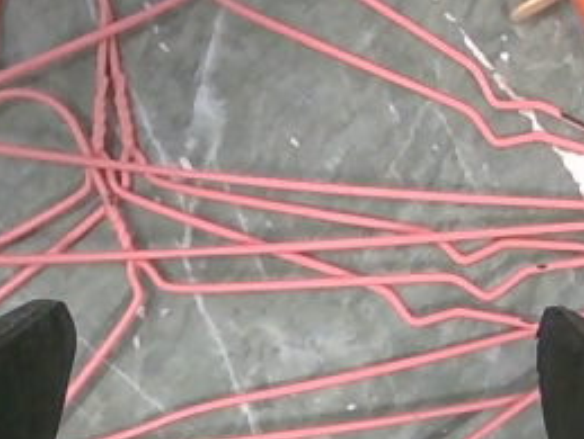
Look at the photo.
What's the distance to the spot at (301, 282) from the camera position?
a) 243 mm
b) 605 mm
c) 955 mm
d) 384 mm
d)
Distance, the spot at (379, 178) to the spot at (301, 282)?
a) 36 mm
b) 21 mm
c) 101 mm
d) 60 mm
d)
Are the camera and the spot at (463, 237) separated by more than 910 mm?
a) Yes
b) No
b)
